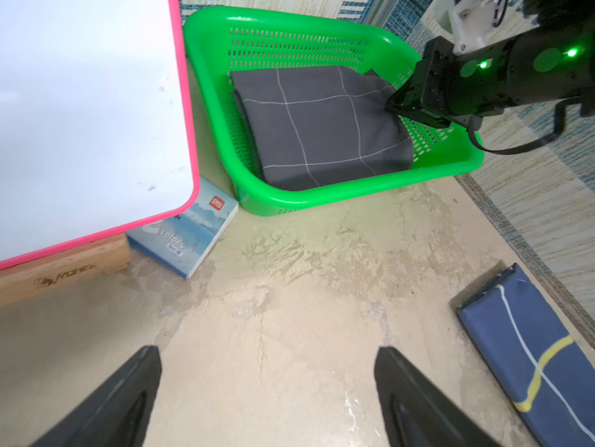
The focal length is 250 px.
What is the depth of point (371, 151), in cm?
35.2
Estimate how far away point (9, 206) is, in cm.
15.2
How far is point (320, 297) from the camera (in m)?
0.281
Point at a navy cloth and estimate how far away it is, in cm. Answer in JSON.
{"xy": [550, 368], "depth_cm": 32.2}
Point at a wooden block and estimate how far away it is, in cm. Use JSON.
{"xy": [41, 268], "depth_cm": 16.9}
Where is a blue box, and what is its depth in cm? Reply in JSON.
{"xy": [188, 236], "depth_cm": 25.1}
